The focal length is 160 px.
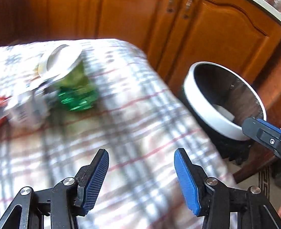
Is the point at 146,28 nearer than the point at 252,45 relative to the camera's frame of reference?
No

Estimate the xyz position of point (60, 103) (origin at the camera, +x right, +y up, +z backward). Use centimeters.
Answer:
(-11.1, 1.5, -19.7)

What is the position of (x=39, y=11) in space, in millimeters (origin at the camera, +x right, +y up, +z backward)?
(-722, 733, -759)

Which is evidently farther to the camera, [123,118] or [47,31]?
[47,31]

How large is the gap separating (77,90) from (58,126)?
0.187ft

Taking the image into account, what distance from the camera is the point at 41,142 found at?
15.6 cm

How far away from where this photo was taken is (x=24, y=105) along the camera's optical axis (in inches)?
5.25

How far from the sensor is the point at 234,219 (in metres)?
0.138

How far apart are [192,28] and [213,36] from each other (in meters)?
0.097

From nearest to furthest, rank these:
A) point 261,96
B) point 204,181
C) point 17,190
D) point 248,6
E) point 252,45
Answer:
point 204,181 < point 17,190 < point 248,6 < point 252,45 < point 261,96

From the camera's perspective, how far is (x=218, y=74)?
1.174ft

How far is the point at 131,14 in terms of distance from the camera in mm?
619

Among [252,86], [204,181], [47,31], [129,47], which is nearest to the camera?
[204,181]

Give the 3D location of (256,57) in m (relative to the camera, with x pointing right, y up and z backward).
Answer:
(0.505, 0.244, -0.503)

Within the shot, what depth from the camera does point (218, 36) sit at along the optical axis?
0.540 meters

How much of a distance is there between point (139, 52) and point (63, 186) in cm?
36.0

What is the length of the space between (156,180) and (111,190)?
51 millimetres

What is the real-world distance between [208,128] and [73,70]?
0.741 feet

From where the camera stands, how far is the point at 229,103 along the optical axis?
1.261ft

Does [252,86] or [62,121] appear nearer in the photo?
[62,121]

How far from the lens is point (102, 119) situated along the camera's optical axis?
198 mm

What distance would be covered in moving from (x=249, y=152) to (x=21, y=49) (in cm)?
54.7

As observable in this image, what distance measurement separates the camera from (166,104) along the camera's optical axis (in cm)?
22.4
